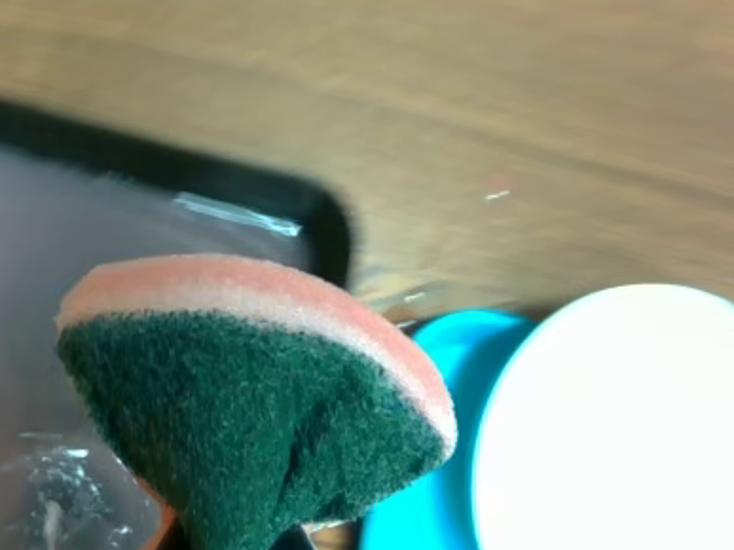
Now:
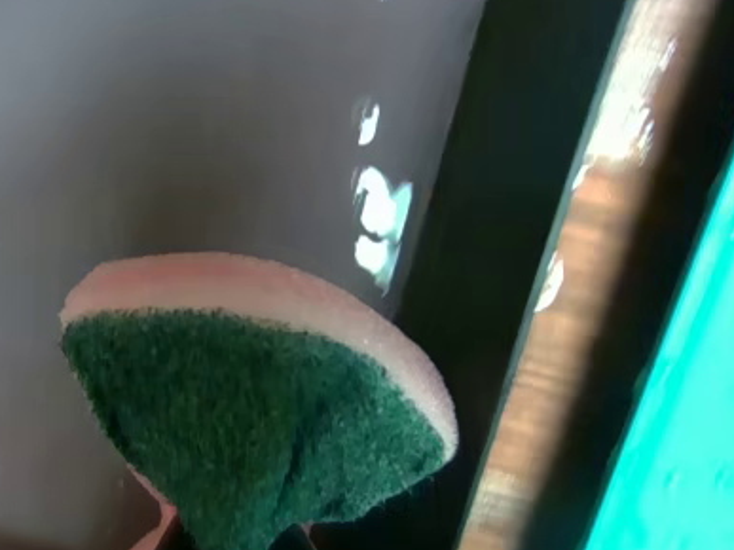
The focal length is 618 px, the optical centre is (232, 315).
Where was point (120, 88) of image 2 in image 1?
[130, 501]
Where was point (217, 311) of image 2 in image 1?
moved
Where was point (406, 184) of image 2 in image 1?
hidden
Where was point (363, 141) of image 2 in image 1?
hidden
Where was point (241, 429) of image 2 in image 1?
moved
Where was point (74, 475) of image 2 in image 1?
out of view
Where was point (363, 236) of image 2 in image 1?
out of view
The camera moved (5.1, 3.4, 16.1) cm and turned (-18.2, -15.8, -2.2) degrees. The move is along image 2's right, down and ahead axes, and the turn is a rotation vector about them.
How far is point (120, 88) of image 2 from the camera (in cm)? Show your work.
Same point in image 1: (130, 501)
Lens distortion: small
With the camera's turn undone = (130, 501) rotated by (18.2, 15.8, 2.2) degrees = (301, 297)
Parallax in y = 297 - 88 = 209 px
Pixels from centre = 297 - 315 = -18 px
Depth = (focal length * move down - pixels from centre * move ahead) / parallax = (618 * 3.4 - (-18) * 16.1) / 209 = (2101.2 - (-289.8)) / 209 = 2391 / 209 = 11.4 cm
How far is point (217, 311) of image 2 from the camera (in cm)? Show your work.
Same point in image 1: it moved, so can't triangulate
Estimated depth ≈ 7.0 cm
